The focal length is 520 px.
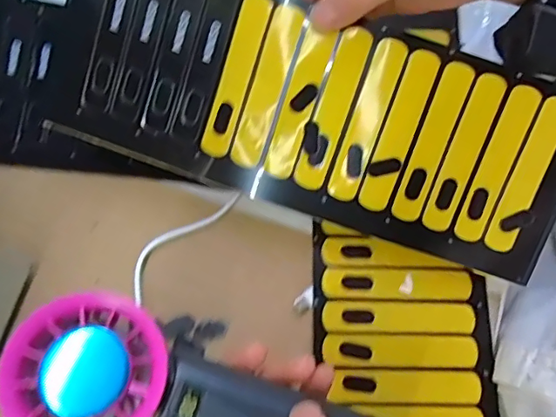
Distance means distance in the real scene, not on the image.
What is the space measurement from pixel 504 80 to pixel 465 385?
0.175 meters

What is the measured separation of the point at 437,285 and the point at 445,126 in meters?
0.098

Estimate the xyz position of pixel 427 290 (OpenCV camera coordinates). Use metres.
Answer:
(0.092, 0.050, 0.315)

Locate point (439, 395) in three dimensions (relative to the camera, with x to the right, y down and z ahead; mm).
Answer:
(94, 108, 299)

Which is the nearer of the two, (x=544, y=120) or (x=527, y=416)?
(x=527, y=416)

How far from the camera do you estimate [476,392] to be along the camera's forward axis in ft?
0.983

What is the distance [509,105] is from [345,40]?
0.098 m

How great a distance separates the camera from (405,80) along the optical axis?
283mm

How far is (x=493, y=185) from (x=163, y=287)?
8.09 inches

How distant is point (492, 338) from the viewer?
0.310 meters

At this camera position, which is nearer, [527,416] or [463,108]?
[527,416]

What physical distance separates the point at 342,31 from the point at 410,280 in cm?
15.2

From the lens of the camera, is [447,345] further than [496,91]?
Yes

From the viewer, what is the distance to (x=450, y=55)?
10.85 inches

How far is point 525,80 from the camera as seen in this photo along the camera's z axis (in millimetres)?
275

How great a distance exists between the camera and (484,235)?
30.0cm

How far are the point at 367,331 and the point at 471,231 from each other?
0.280ft

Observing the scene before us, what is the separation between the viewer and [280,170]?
11.82 inches

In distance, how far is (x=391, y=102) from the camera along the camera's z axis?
287 mm

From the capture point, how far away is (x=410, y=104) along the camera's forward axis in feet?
0.935

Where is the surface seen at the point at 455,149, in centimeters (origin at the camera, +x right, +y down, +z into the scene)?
(10.1, -3.4, 29.0)
